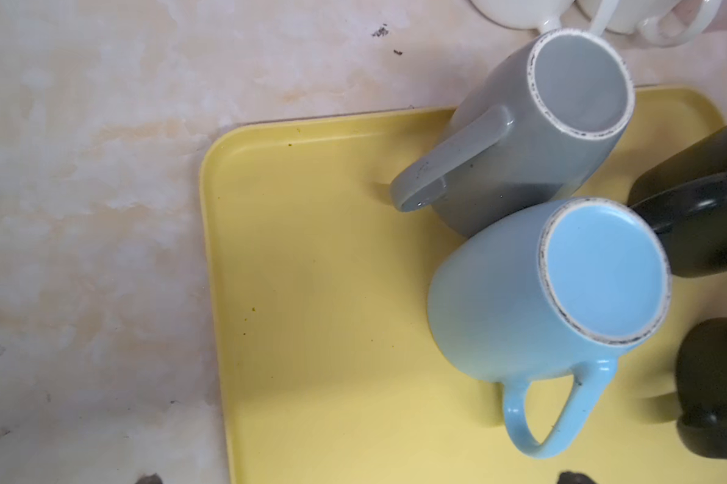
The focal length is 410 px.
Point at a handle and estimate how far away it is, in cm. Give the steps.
Location: (418, 187)
Endpoints: (393, 204), (511, 116)
Size in pixels = √((511 - 393)² + (204 - 116)²) = 147 px
Actual size ≈ 7.2 cm
Distance from the camera = focal length · actual size / size in pixels = 410 · 7.2 / 147 = 20.1 cm
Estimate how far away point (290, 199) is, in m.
0.254
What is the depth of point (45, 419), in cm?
21.1
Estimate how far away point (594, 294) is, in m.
0.160
